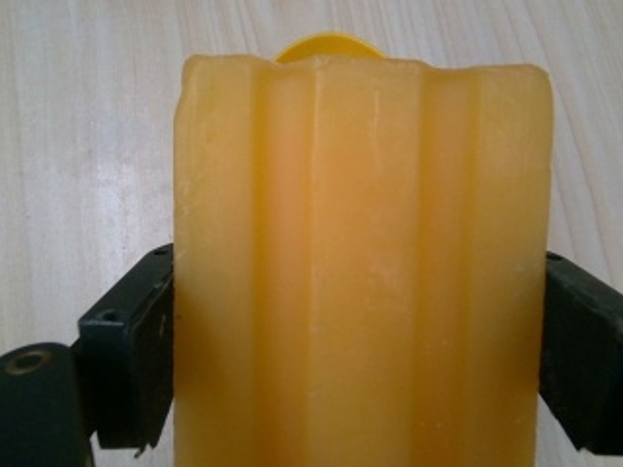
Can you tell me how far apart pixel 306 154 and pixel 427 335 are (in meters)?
0.038

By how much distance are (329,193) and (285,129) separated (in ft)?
0.046

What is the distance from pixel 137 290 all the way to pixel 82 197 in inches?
5.78

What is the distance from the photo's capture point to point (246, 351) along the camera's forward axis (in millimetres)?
76

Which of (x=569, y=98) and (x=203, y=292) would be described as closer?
(x=203, y=292)

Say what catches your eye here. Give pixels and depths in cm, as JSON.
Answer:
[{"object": "orange block", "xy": [363, 263], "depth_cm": 7.3}]

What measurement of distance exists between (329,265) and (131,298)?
0.111ft

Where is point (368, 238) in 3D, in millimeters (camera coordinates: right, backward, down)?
(10, -73, 1)

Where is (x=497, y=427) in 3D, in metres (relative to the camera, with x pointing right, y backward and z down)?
(0.033, -0.076, 0.035)

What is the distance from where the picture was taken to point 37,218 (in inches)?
7.60

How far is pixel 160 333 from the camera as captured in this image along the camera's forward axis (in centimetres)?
7.4

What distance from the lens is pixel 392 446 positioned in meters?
0.075

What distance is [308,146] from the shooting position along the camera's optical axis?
73 mm

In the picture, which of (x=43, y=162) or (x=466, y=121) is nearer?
(x=466, y=121)

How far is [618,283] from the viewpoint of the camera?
198 mm

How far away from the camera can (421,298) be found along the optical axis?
0.075 metres

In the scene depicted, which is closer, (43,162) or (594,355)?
(594,355)

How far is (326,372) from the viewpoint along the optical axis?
73 millimetres
